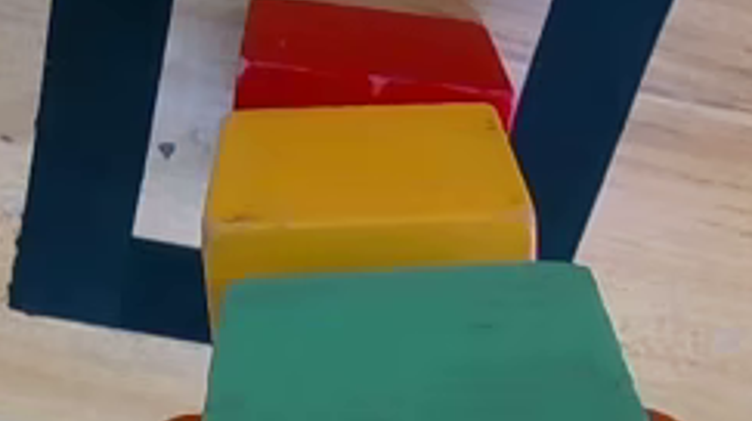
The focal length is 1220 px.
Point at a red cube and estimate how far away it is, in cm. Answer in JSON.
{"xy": [314, 54], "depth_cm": 17.7}
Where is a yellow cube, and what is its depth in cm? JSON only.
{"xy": [366, 184], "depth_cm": 14.7}
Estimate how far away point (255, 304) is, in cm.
12.8
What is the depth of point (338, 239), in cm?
14.1
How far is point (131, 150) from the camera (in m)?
0.22
